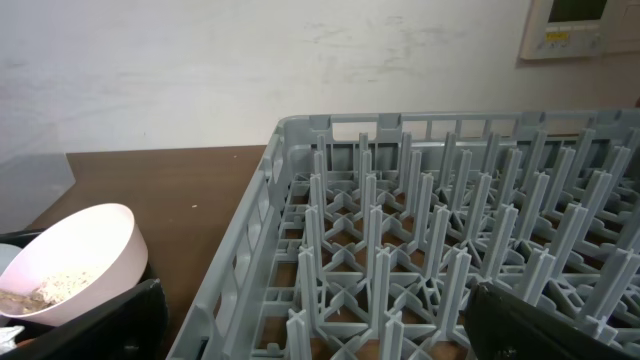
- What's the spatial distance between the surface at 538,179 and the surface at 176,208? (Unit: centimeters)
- Around 43.6cm
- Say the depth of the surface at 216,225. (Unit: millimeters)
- Around 416mm
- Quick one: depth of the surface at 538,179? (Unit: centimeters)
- Around 29.7cm
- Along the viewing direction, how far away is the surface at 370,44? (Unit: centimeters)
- Around 54.8cm
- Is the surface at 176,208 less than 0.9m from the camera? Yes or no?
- Yes
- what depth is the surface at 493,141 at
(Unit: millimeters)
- Around 407mm
